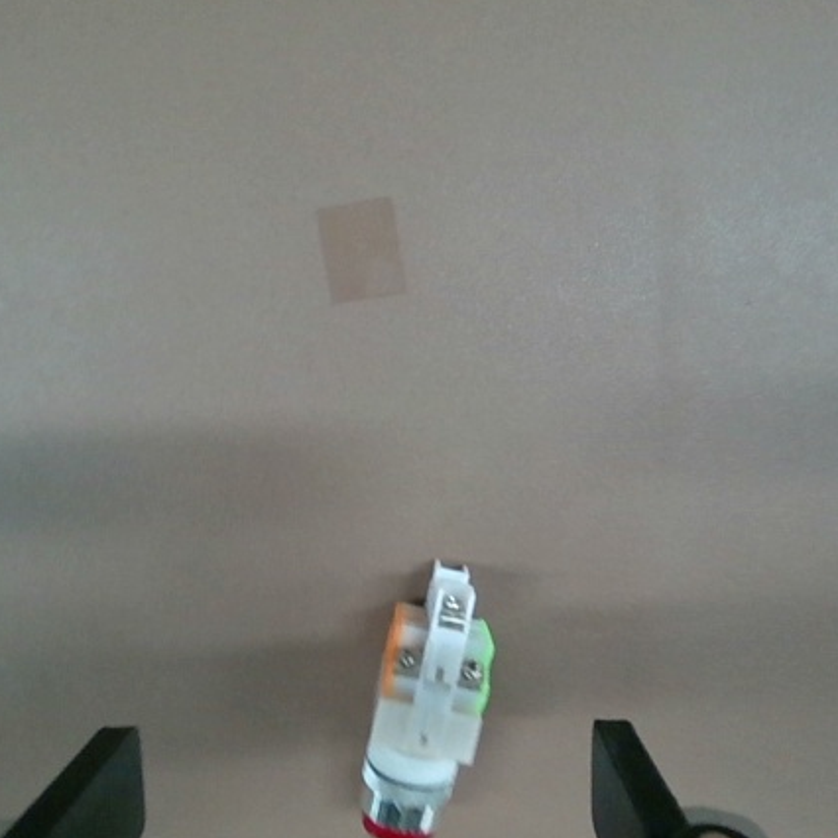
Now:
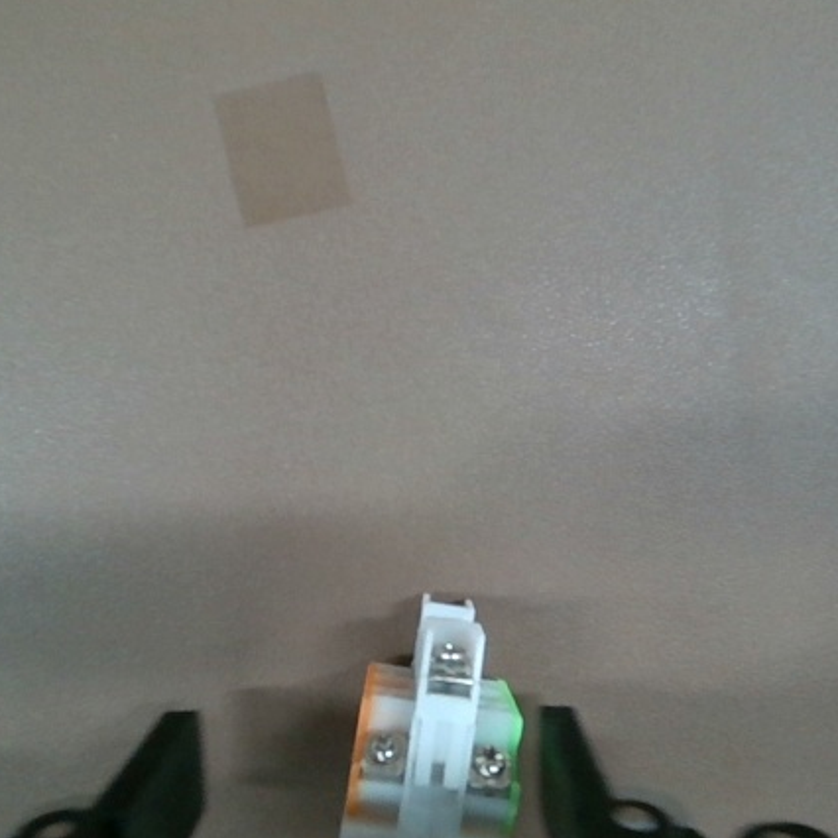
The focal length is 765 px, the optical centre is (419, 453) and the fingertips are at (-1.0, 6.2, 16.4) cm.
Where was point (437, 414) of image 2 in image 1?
[454, 437]
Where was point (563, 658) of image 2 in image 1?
[525, 608]
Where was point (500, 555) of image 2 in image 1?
[489, 533]
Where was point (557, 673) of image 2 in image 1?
[520, 618]
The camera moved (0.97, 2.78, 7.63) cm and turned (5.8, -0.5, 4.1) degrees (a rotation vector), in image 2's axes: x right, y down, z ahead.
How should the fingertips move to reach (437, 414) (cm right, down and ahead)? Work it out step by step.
In image 1: (454, 437)
Lens distortion: small
With the camera's turn undone = (454, 437) rotated by (-5.8, 0.5, -4.1) degrees = (462, 512)
Shift in y = 512 − 414 = 98 px
Pixels from centre = 512 − 453 = 59 px
Depth = (focal length × move down − pixels from centre × move ahead) ÷ shift = (765 × 2.78 − 59 × 7.63) ÷ 98 = (2126.7 − 450.17) ÷ 98 = 1676.53 ÷ 98 = 17.1 cm
Right of the camera = (x − centre x) × depth ÷ focal length = (437 − 419) × 17.1 ÷ 765 = 0.4 cm
Down from the camera = (y − centre y) × depth ÷ focal length = (414 − 453) × 17.1 ÷ 765 = -0.9 cm
Offset = (right, down, depth) − fingertips = (0.4, -0.9, 17.1) − (-1.0, 6.2, 16.4) = (1.4, -7.1, 0.7) cm
Between the fingers? no
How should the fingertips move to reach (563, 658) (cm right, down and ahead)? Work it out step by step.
In image 1: (525, 608)
Lens distortion: small
With the camera's turn undone = (525, 608) rotated by (-5.8, 0.5, -4.1) degrees = (549, 682)
Shift in y = 682 − 658 = 24 px
Pixels from centre = 682 − 453 = 229 px
Depth = (focal length × move down − pixels from centre × move ahead) ÷ shift = (765 × 2.78 − 229 × 7.63) ÷ 24 = (2126.7 − 1747.27) ÷ 24 = 379.43 ÷ 24 = 15.8 cm
Right of the camera = (x − centre x) × depth ÷ focal length = (563 − 419) × 15.8 ÷ 765 = 3.0 cm
Down from the camera = (y − centre y) × depth ÷ focal length = (658 − 453) × 15.8 ÷ 765 = 4.2 cm
Offset = (right, down, depth) − fingertips = (3.0, 4.2, 15.8) − (-1.0, 6.2, 16.4) = (4.0, -2.0, -0.6) cm
Between the fingers? no
